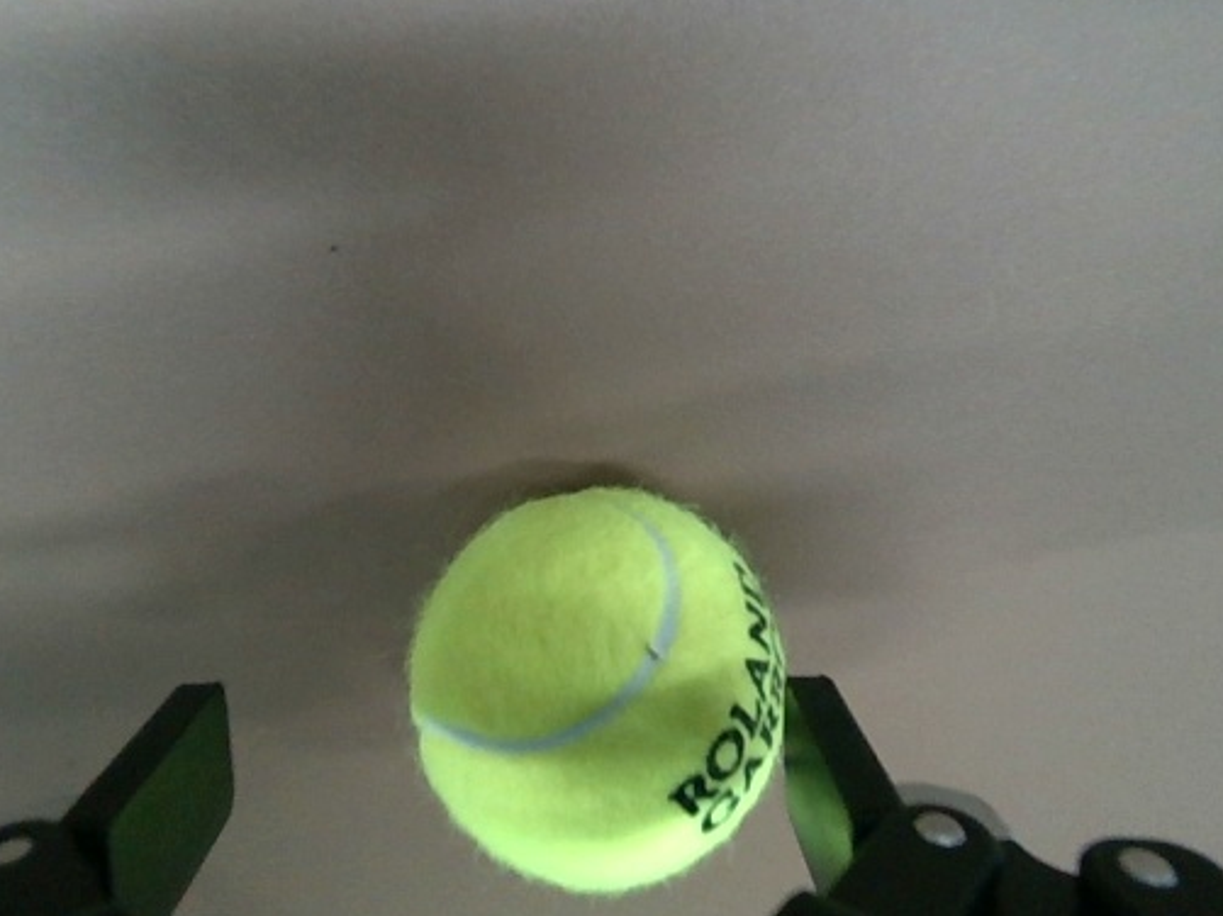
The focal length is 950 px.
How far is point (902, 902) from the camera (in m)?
0.093
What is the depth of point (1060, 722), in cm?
22.6
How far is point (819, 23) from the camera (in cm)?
15.8
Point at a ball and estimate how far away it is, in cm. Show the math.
Location: (600, 666)
Edge pixels: (596, 488), (596, 892)
Apparent span = 892 - 488 = 404 px
True span ≈ 6.9 cm
Depth = focal length · true span / apparent span = 950 · 6.9 / 404 = 16.2 cm
